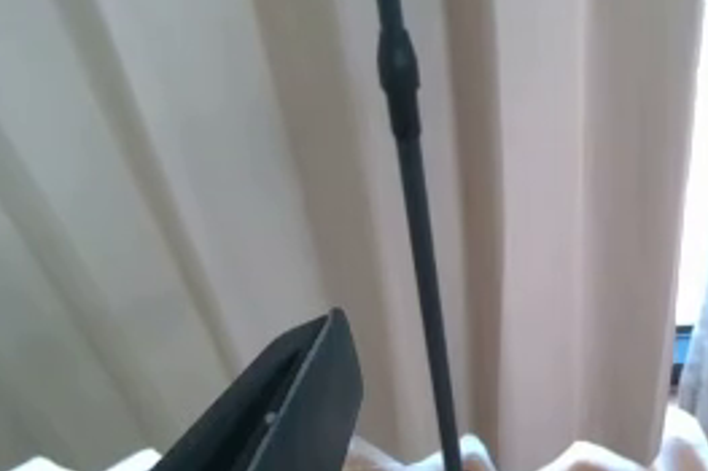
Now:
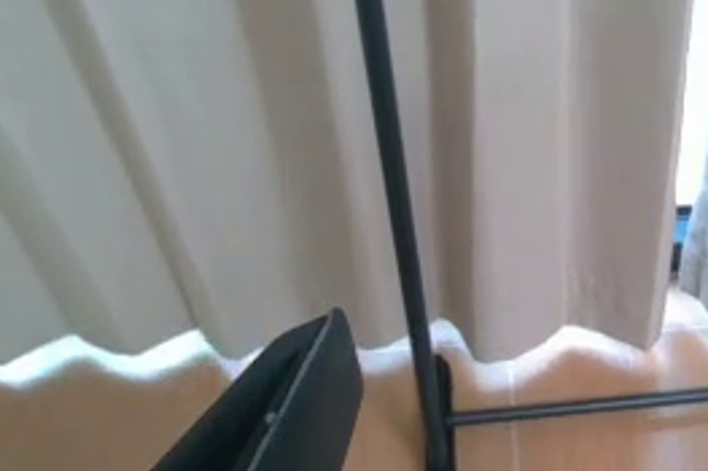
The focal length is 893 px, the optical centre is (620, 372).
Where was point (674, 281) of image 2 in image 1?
[673, 396]
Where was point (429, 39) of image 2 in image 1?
[465, 241]
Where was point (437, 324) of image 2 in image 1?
[466, 438]
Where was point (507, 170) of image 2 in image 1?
[529, 337]
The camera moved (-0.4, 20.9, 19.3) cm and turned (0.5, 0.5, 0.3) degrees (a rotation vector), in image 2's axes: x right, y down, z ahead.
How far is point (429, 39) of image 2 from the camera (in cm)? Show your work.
In image 1: (465, 241)
Lens distortion: small
Without the rotation = (465, 241) rotated by (-0.5, -0.5, -0.3) degrees = (456, 250)
Parallax in y = 250 − 39 = 211 px
Pixels from centre = 250 − 372 = -122 px
Depth = (focal length × move down − pixels from centre × move ahead) ÷ parallax = (893 × 20.9 − (-122) × 19.3) ÷ 211 = (18663.7 − (-2354.6)) ÷ 211 = 21018.3 ÷ 211 = 99.6 cm
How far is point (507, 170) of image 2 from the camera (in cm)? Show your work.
In image 1: (529, 337)
Lens distortion: small
Without the rotation = (529, 337) rotated by (-0.5, -0.5, -0.3) degrees = (521, 345)
Parallax in y = 345 − 170 = 175 px
Pixels from centre = 345 − 372 = -27 px
Depth = (focal length × move down − pixels from centre × move ahead) ÷ parallax = (893 × 20.9 − (-27) × 19.3) ÷ 175 = (18663.7 − (-521.1)) ÷ 175 = 19184.8 ÷ 175 = 109.6 cm
